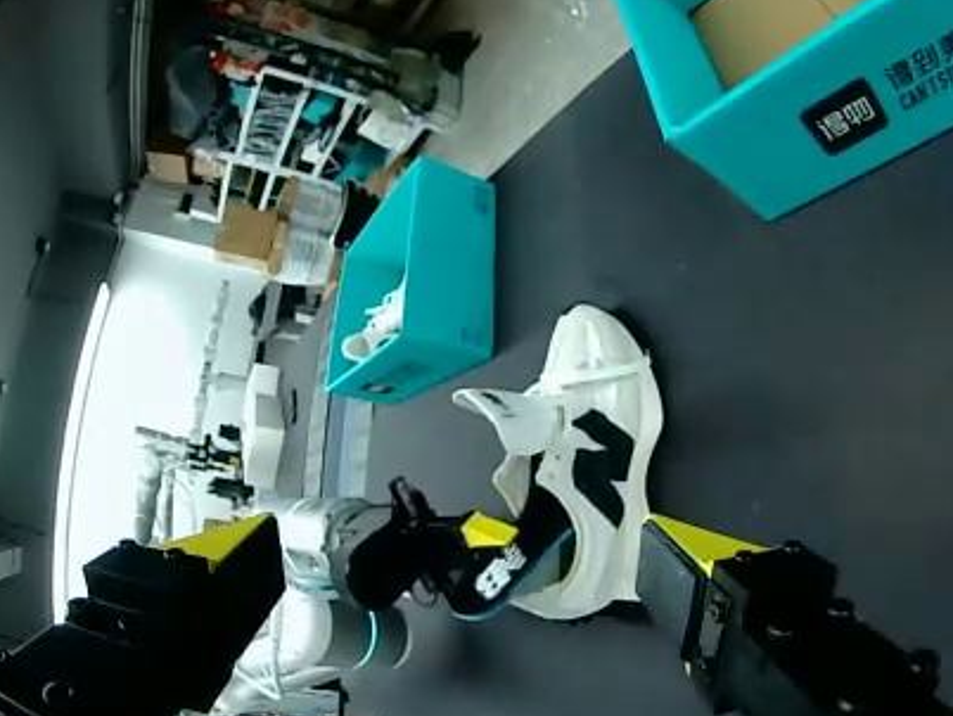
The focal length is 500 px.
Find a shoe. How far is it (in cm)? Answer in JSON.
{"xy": [579, 435], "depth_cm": 39.3}
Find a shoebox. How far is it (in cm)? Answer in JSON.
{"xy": [826, 53], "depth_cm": 18.5}
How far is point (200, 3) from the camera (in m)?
2.39
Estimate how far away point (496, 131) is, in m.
2.71
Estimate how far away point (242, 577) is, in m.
0.09
